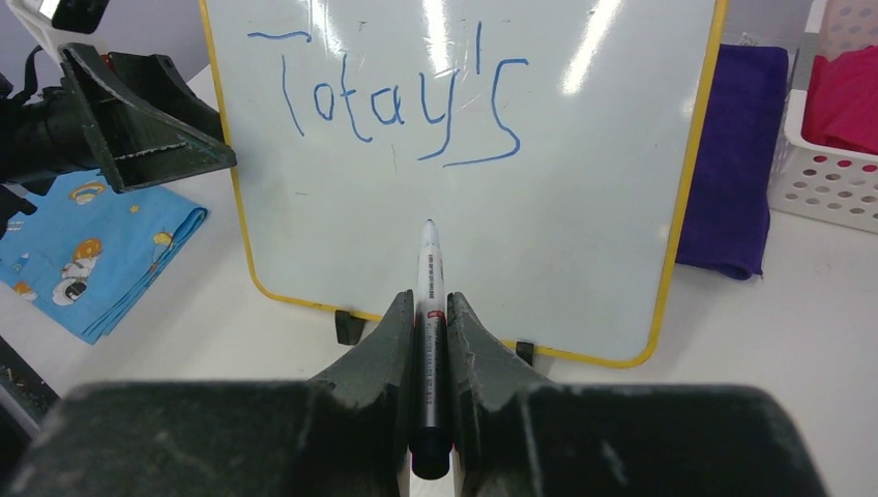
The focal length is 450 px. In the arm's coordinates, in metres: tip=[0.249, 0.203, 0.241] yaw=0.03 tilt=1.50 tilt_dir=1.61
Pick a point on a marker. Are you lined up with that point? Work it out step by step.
Marker: at (431, 280)
Going straight down, the gripper lands at: (431, 300)
Offset right in the image: about -0.003 m
Offset up in the image: about 0.013 m
Image right, in the arm's axes = (cos(yaw), sin(yaw)) = (cos(0.03), sin(0.03)) = (1.000, 0.030)
Image up, in the arm's axes = (-sin(yaw), cos(yaw)) = (-0.030, 1.000)
Move = offset right * image right + offset up * image up = -0.003 * (1.000, 0.030) + 0.013 * (-0.030, 1.000) = (-0.003, 0.013) m
Target = tip + move = (0.249, 0.203) + (-0.003, 0.013) = (0.246, 0.216) m
Length of the move = sqrt((-0.003)^2 + 0.013^2) = 0.013 m
Lined up (within 0.02 m)? 0.013 < 0.02, so yes
